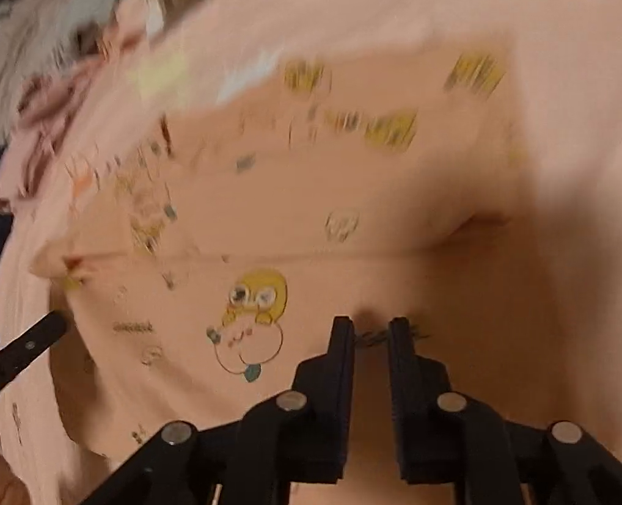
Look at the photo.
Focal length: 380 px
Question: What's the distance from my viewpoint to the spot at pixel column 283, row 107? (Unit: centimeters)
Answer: roughly 20.2 centimeters

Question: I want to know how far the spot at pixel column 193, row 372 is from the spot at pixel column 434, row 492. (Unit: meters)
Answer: roughly 0.129 meters

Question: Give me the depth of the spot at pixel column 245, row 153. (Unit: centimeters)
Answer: roughly 20.8 centimeters

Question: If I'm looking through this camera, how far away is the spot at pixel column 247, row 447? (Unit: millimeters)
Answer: roughly 70 millimeters

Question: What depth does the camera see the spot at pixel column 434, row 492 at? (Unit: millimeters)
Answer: roughly 120 millimeters

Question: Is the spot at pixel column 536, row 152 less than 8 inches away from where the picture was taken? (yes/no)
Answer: yes

